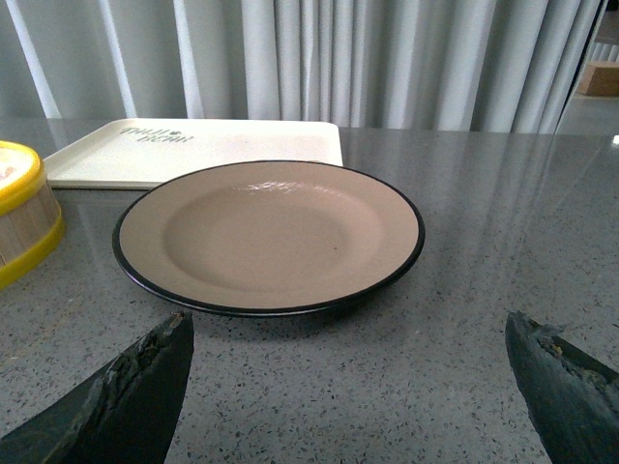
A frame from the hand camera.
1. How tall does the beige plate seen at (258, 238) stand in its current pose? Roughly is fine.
2 inches
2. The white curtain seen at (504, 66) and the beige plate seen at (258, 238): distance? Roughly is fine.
22 inches
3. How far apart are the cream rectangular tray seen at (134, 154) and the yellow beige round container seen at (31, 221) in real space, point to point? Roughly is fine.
11 inches
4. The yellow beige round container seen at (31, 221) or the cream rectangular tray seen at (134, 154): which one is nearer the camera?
The yellow beige round container
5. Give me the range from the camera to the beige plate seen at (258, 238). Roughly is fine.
13 inches
